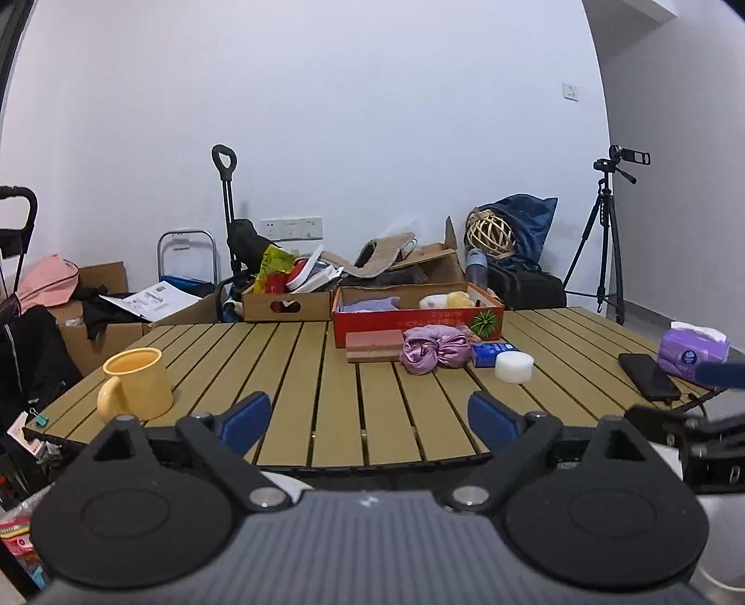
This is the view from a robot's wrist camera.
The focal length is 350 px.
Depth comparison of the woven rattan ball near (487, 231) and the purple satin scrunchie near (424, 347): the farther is the woven rattan ball.
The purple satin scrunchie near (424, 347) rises 5 cm from the table.
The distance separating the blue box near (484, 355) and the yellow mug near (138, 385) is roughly 52 cm.
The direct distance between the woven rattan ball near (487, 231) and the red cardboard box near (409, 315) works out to 77 cm.
